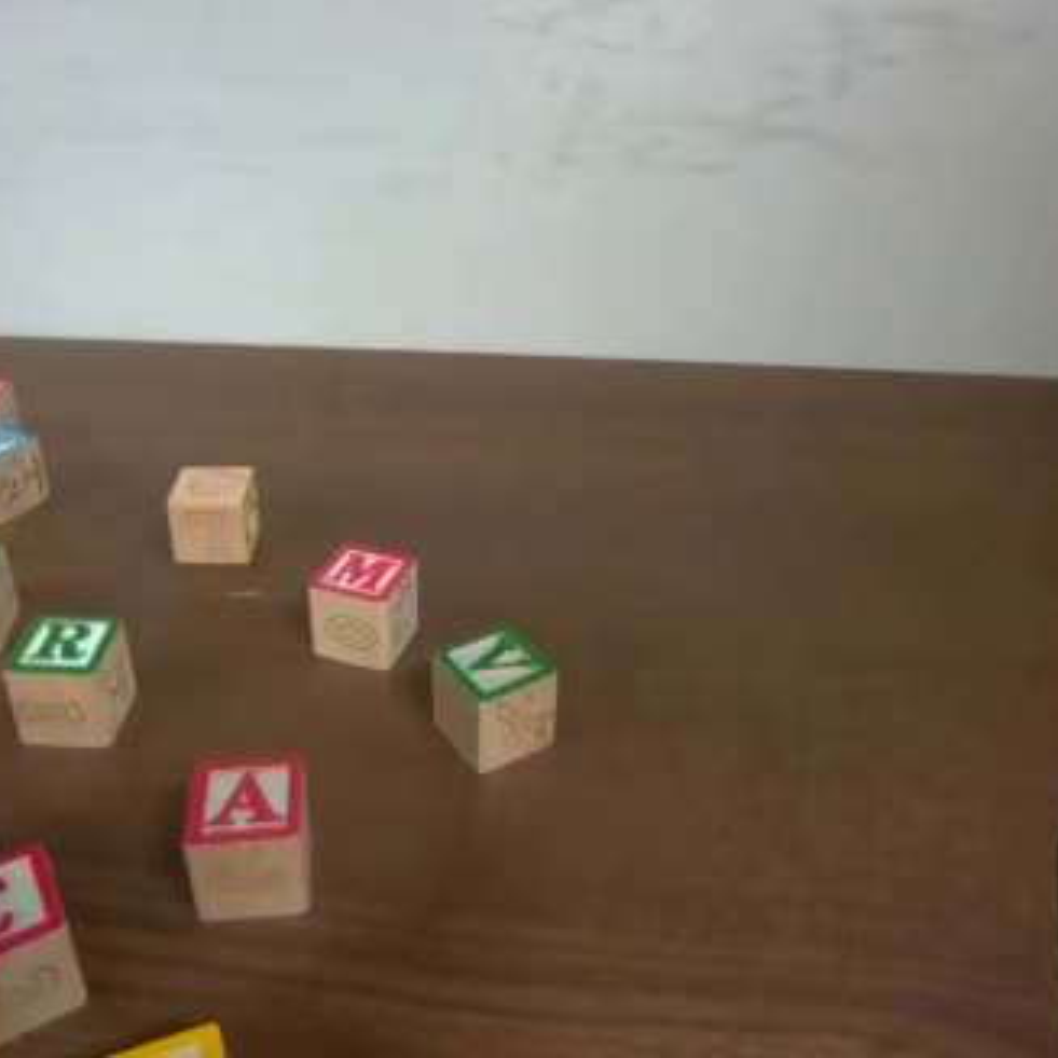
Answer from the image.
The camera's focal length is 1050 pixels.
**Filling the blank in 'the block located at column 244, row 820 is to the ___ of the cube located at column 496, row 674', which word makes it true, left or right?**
left

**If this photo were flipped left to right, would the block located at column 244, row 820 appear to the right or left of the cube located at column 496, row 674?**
right

